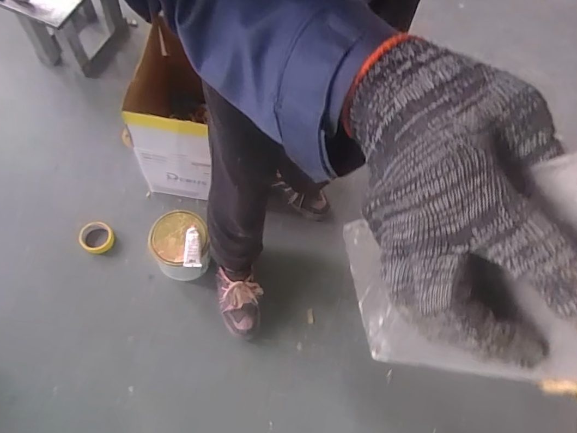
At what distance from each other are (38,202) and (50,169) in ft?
0.390

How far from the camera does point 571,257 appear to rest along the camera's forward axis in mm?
165

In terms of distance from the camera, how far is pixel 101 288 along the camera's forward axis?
1110 millimetres

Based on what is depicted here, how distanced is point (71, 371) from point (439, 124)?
1.143 m

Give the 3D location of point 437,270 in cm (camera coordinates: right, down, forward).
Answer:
(6.8, 2.6, 19.4)

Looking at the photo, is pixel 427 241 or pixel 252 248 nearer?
pixel 427 241

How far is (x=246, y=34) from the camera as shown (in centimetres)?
27.7

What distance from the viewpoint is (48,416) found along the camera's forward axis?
98.3 centimetres

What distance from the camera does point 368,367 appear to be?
1086 mm

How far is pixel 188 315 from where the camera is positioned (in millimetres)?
1142

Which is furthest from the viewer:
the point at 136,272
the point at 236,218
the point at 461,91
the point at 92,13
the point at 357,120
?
the point at 92,13

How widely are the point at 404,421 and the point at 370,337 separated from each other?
0.899m

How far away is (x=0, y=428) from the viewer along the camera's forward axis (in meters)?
0.997

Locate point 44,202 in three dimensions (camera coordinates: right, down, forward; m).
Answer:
(-0.793, -0.044, 1.288)

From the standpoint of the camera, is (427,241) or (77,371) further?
(77,371)

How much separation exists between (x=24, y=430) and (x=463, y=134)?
4.119 feet

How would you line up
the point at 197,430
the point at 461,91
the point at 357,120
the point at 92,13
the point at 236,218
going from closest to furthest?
the point at 461,91 < the point at 357,120 < the point at 236,218 < the point at 197,430 < the point at 92,13

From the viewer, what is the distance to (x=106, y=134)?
1.464 meters

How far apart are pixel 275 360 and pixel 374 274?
0.869 m

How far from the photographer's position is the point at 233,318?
3.531 ft

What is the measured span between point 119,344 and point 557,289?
112.3 cm

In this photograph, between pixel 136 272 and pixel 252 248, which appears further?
pixel 136 272

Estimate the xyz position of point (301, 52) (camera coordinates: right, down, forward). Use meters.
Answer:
(0.006, -0.095, 0.250)
